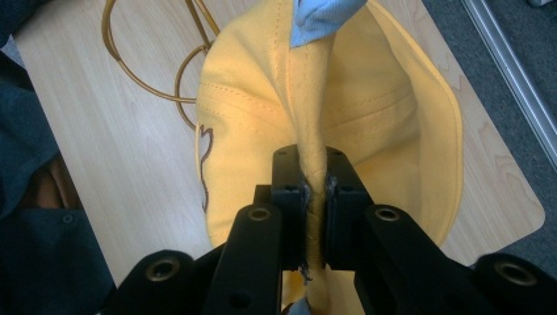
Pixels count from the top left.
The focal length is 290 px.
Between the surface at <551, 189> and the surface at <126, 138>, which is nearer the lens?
the surface at <126, 138>

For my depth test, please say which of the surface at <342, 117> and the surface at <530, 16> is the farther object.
the surface at <530, 16>

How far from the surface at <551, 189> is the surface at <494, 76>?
0.466 meters

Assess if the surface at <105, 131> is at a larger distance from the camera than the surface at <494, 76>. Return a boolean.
false

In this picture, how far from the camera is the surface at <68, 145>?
0.422 meters

